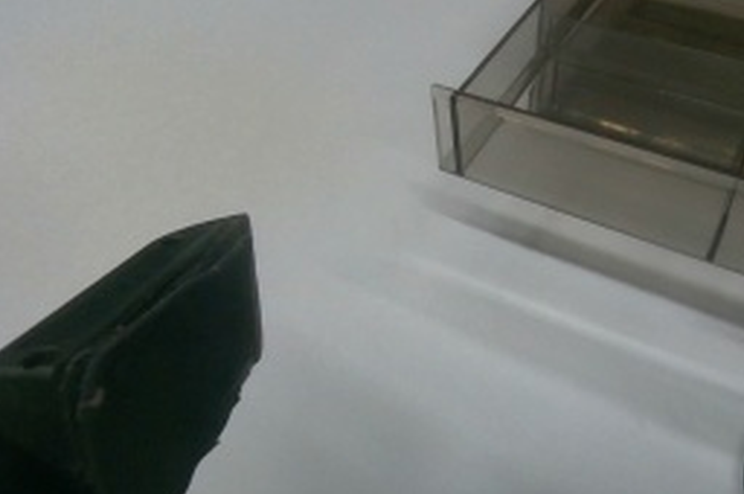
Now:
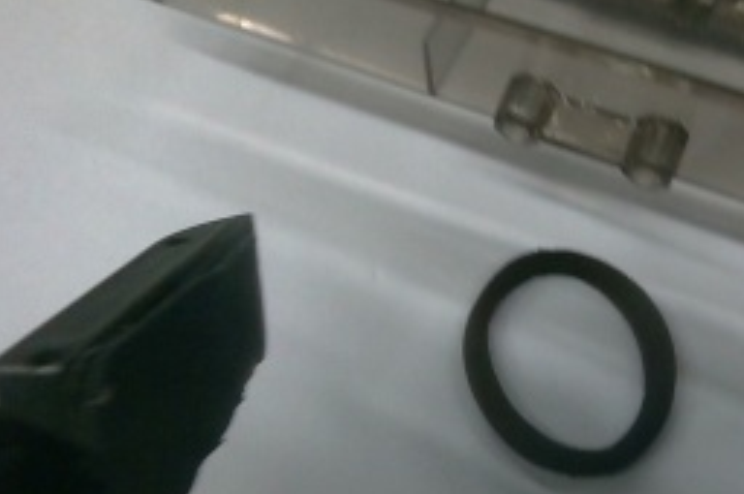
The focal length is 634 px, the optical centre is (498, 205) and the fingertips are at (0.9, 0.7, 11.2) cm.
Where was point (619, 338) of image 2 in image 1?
out of view
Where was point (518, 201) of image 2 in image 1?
out of view
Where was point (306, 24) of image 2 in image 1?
[579, 194]
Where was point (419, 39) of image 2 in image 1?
[721, 210]
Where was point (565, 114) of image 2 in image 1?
out of view
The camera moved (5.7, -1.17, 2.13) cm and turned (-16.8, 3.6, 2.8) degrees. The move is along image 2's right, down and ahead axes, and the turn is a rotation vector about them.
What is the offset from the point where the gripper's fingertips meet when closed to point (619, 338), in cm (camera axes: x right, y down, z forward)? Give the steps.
Match in image 1: out of view, so can't triangulate
Estimated depth ≈ 14.5 cm
Right of the camera = (x − centre x) × depth / focal length = (619 − 498) × 14.5 / 634 = 2.8 cm
Down from the camera = (y − centre y) × depth / focal length = (338 − 205) × 14.5 / 634 = 3.0 cm
Offset = (right, down, depth) − fingertips = (2.8, 3.0, 14.5) − (0.9, 0.7, 11.2) = (1.9, 2.3, 3.3) cm
Between the fingers? no
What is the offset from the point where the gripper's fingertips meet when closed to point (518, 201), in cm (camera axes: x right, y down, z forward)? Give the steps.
Match in image 1: out of view, so can't triangulate
Estimated depth ≈ 16.3 cm
Right of the camera = (x − centre x) × depth / focal length = (518 − 498) × 16.3 / 634 = 0.5 cm
Down from the camera = (y − centre y) × depth / focal length = (201 − 205) × 16.3 / 634 = -0.1 cm
Offset = (right, down, depth) − fingertips = (0.5, -0.1, 16.3) − (0.9, 0.7, 11.2) = (-0.4, -0.8, 5.1) cm
Between the fingers? no
